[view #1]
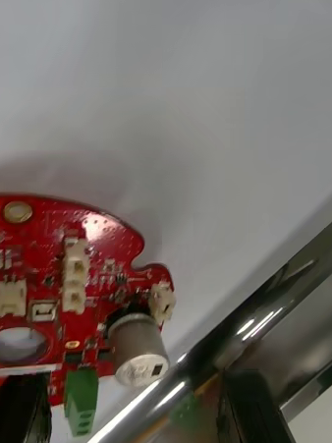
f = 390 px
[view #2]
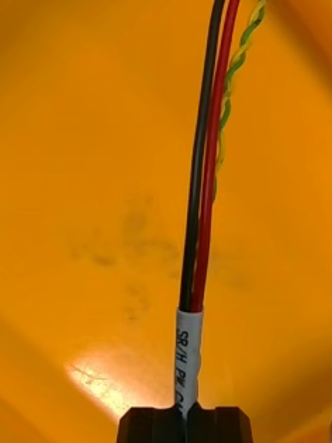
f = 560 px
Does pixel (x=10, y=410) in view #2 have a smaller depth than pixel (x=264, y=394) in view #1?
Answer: No.
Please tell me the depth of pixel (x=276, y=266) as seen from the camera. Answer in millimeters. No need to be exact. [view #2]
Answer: 303
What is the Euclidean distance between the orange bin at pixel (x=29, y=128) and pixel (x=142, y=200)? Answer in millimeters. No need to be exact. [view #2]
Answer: 67
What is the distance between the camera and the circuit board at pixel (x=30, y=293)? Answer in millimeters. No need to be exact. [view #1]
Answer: 102
